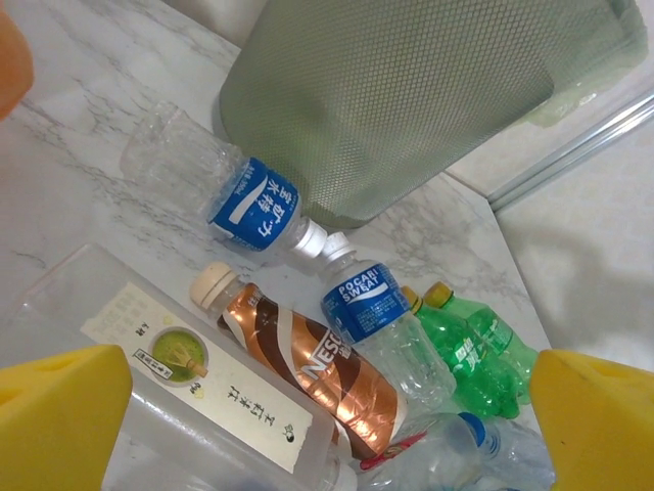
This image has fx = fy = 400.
The estimated depth of the brown bottle near (317, 372) from the camera is 25.0 centimeters.
Looking through the camera, the surface at (217, 105) is about 40.6 centimeters away.
The distance between the lens and the surface at (186, 103) is 37.7 centimeters.
